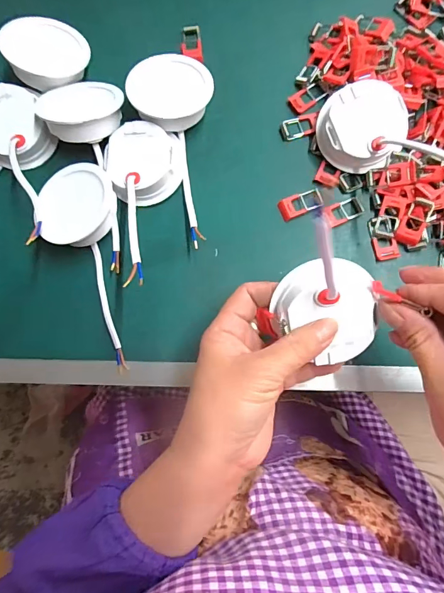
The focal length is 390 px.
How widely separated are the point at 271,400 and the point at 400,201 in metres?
0.201

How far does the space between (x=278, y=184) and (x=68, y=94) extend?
0.202m

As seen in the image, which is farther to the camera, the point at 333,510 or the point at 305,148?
the point at 305,148

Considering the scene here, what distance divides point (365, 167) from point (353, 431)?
0.934 ft

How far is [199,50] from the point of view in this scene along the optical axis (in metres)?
0.357

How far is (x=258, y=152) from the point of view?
1.125ft

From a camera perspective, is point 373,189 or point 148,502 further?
point 373,189

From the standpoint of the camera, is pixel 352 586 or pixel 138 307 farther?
pixel 138 307

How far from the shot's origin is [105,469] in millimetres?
379

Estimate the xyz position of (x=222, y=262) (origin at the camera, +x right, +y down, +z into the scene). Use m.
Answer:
(0.000, -0.029, 0.332)

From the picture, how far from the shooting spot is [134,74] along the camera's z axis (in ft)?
1.069

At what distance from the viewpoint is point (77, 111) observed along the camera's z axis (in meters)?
0.315

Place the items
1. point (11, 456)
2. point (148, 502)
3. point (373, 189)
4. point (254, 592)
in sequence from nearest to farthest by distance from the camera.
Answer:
point (254, 592) < point (148, 502) < point (373, 189) < point (11, 456)

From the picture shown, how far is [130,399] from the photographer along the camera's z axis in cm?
42.9

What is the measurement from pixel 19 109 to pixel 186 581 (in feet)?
1.225

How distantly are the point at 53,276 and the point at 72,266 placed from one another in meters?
0.019

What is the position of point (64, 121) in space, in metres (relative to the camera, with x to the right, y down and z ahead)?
(-0.125, -0.139, 0.306)

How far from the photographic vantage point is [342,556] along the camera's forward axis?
8.83 inches

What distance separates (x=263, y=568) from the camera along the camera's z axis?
0.721 ft

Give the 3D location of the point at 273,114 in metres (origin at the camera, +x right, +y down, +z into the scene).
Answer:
(0.047, -0.163, 0.347)

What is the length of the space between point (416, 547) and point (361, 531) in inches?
1.84

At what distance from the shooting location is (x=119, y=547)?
0.704ft

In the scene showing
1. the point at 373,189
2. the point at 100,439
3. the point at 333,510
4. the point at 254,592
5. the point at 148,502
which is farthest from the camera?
the point at 100,439
